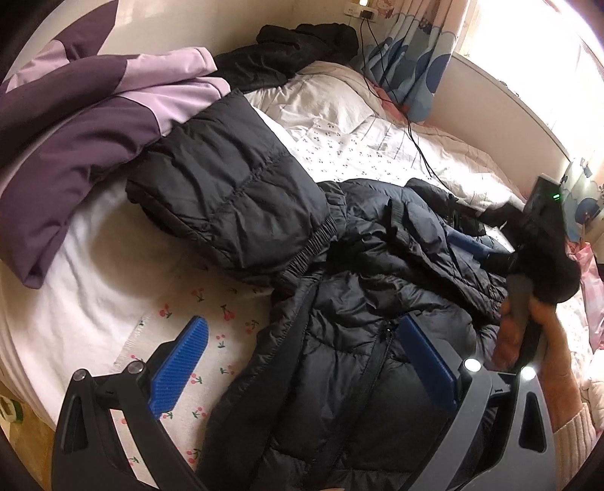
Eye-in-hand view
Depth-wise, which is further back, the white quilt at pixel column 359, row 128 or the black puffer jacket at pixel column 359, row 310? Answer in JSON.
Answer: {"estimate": "white quilt"}
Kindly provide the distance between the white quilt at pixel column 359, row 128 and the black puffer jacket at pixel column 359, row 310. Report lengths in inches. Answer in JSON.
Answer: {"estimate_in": 22.9}
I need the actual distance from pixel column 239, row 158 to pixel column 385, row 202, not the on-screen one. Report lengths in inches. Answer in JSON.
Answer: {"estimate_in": 10.0}
